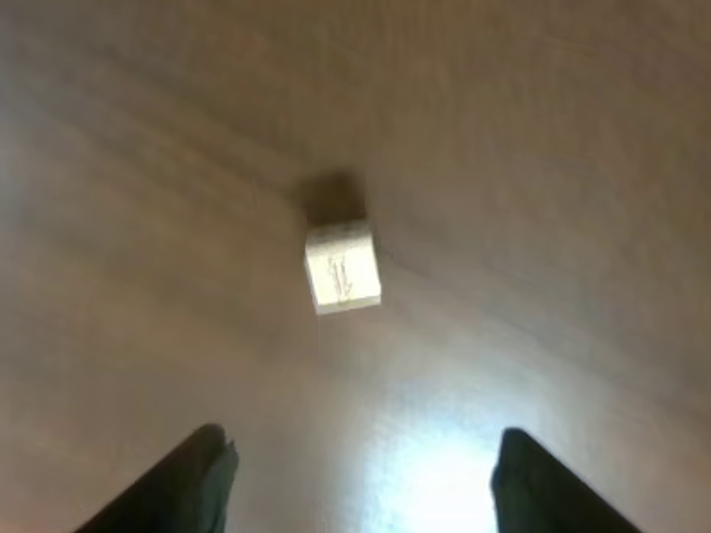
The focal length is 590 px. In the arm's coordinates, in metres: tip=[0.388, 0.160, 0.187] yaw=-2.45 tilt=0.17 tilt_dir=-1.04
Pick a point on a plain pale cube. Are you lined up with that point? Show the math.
Plain pale cube: pixel (338, 246)
Spot straight below the gripper: (350, 211)
Offset right in the picture ~ -0.005 m
Offset up in the picture ~ -0.009 m
Picture right, in the arm's axes = (cos(yaw), sin(yaw)) = (cos(-2.45), sin(-2.45)) = (-0.770, -0.638)
Picture up, in the arm's axes = (-sin(yaw), cos(yaw)) = (0.638, -0.770)
Move = offset right * picture right + offset up * picture up = -0.005 * (-0.770, -0.638) + (-0.009) * (0.638, -0.770) = (-0.002, 0.010) m
Goal = tip + move = (0.388, 0.160) + (-0.002, 0.010) = (0.386, 0.170) m
Distance to move = sqrt((-0.002)**2 + 0.010**2) = 0.010 m
Lined up (within 0.02 m)? 0.010 < 0.02, so yes
